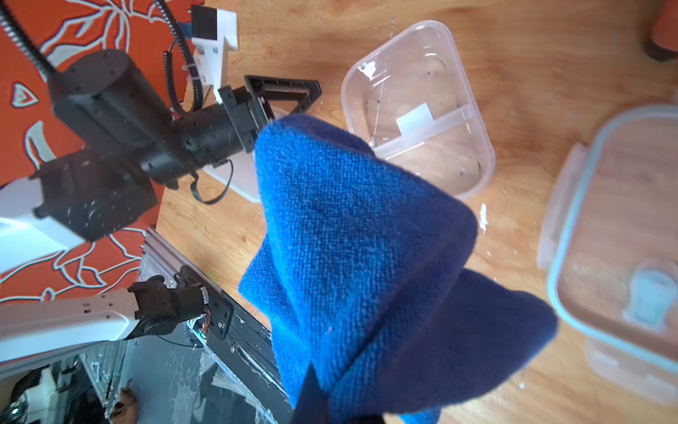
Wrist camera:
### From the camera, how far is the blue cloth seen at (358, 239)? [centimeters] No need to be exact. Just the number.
7

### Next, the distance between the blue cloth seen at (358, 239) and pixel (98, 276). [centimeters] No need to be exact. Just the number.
88

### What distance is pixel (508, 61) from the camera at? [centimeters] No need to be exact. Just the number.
29

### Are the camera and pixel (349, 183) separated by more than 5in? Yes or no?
No

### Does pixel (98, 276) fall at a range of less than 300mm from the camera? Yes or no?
No

